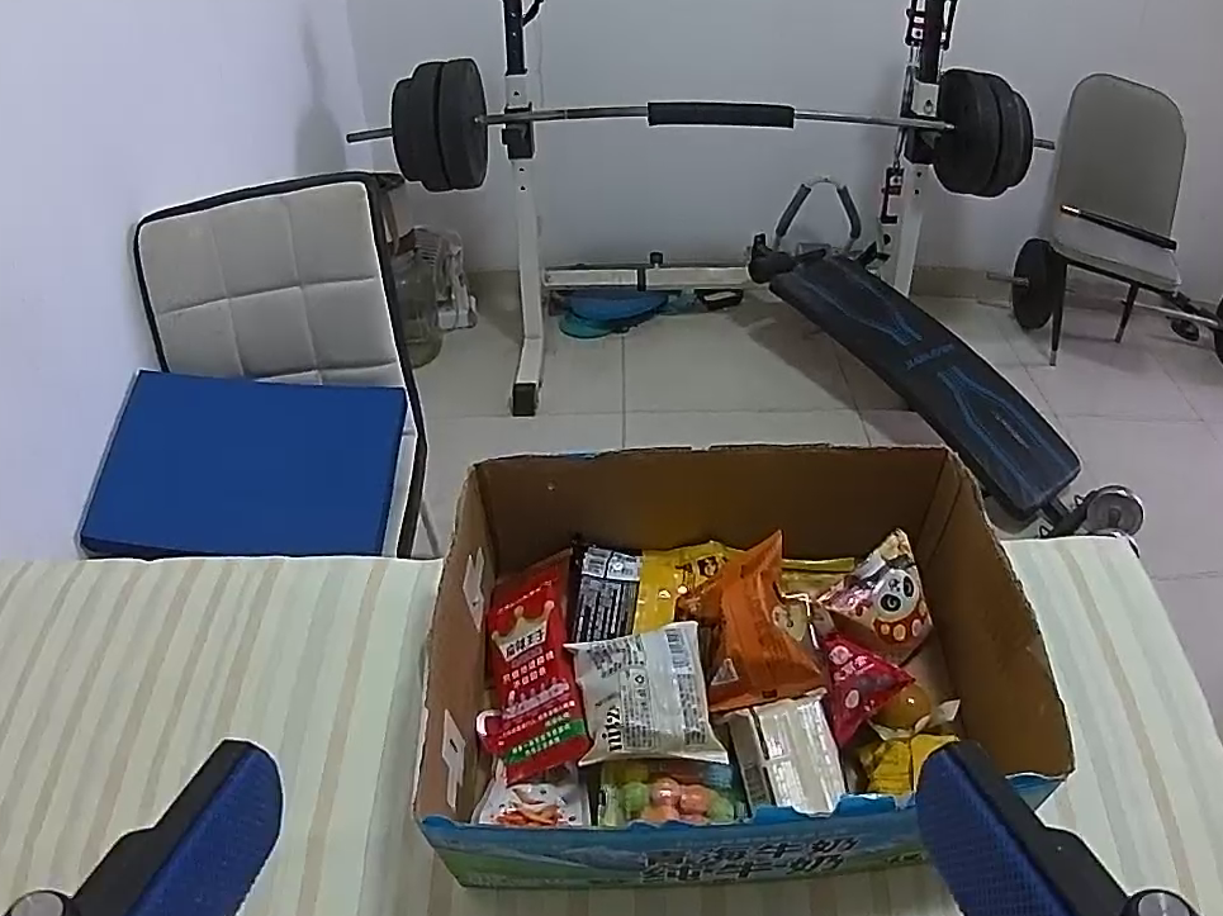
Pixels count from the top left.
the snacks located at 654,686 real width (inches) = 2.7
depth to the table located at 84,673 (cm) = 52.9
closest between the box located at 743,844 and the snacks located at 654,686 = box
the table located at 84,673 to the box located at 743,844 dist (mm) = 520
